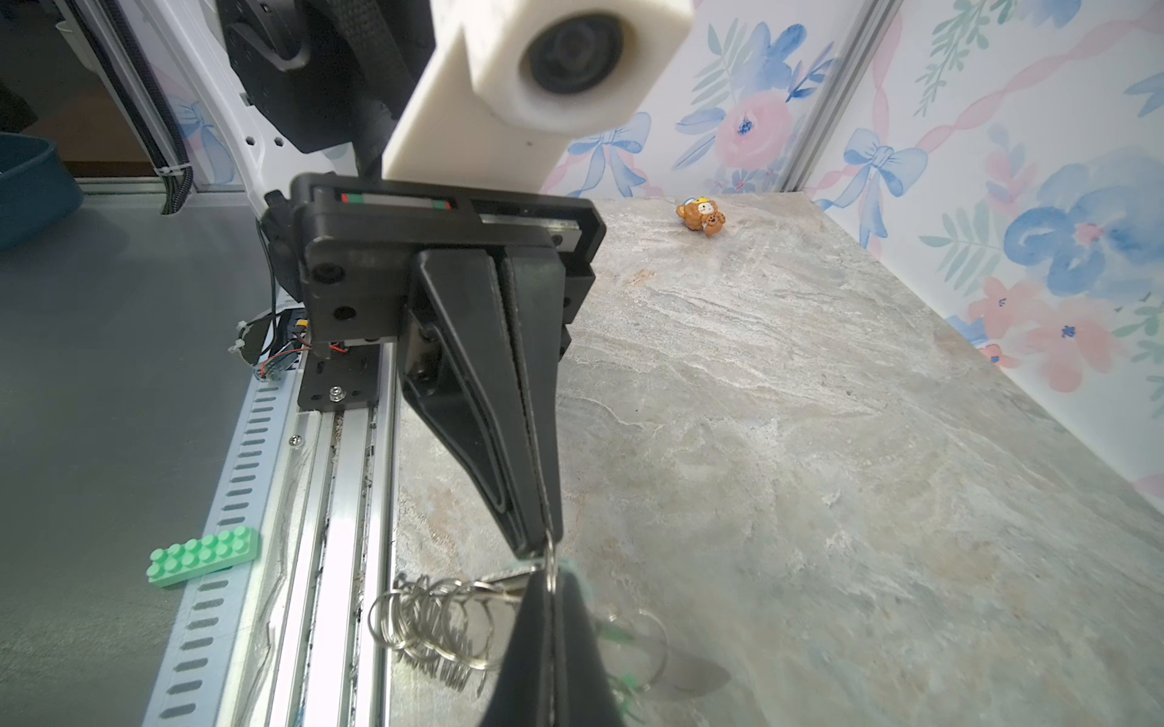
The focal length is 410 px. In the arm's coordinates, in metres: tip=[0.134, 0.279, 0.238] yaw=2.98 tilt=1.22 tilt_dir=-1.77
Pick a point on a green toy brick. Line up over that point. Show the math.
Green toy brick: pixel (191, 558)
Going straight down, the gripper lands at: (520, 711)
Gap right in the picture: about -0.232 m
Gap up in the picture: about 0.071 m
Picture right, in the arm's axes = (cos(yaw), sin(yaw)) = (cos(2.98), sin(2.98)) = (-0.987, 0.161)
Picture up, in the arm's axes = (-sin(yaw), cos(yaw)) = (-0.161, -0.987)
Move = gap right * picture right + gap up * picture up = -0.232 * (-0.987, 0.161) + 0.071 * (-0.161, -0.987) = (0.218, -0.107) m
Target = tip + move = (0.134, 0.279) + (0.218, -0.107) = (0.352, 0.172) m
Distance to move = sqrt(0.218^2 + (-0.107)^2) = 0.243 m
Lined up already (within 0.02 m)? 0.243 >= 0.02, so no
